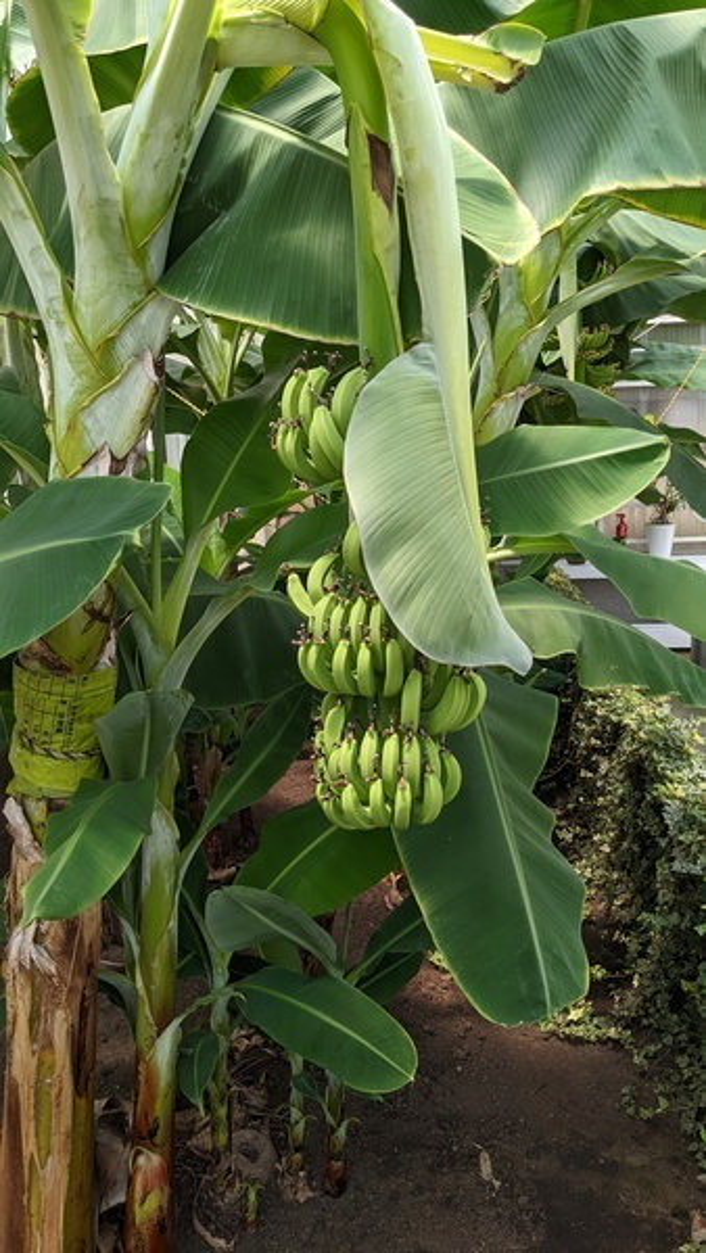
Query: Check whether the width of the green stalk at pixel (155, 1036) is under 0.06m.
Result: No
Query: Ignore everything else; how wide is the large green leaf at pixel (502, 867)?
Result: 0.31m
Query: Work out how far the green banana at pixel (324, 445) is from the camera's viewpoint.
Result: 2.30m
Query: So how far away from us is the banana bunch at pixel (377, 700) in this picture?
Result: 2.32m
